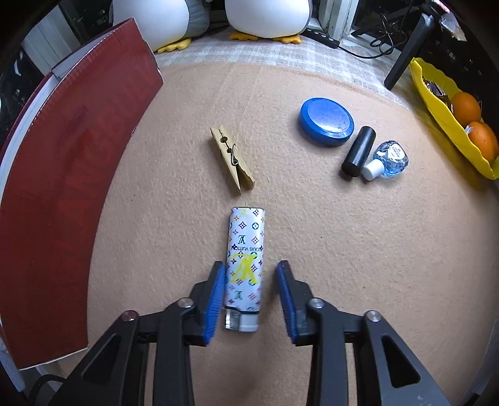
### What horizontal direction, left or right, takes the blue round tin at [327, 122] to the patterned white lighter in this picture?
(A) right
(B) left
B

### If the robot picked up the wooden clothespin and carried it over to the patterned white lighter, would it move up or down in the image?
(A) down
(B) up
A

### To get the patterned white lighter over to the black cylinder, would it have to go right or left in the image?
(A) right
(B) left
A

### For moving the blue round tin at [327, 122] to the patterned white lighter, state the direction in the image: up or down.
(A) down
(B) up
A

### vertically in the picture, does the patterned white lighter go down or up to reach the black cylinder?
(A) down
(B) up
B

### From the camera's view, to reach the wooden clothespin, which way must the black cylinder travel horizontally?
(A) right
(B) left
B

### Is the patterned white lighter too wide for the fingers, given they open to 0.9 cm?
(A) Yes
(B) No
A

